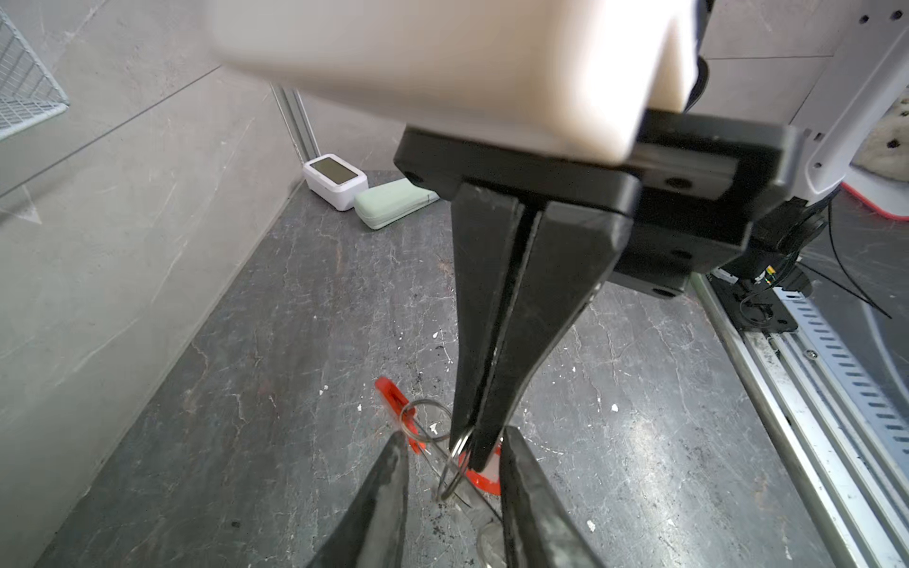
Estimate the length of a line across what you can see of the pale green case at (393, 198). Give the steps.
True size ~ 6.7 cm
Edge pixels: (386, 183), (403, 216)
Size in the image = sqrt((403 - 386)**2 + (216 - 183)**2) = 37 px
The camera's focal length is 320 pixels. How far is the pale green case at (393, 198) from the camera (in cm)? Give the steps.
Depth = focal length * true size / size in the image = 320 * 6.7 / 37 = 57.9 cm
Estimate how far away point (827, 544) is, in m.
0.277
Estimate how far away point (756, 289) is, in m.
0.432
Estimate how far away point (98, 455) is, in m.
0.346
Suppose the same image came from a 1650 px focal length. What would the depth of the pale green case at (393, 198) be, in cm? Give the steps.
Depth = focal length * true size / size in the image = 1650 * 6.7 / 37 = 298.8 cm
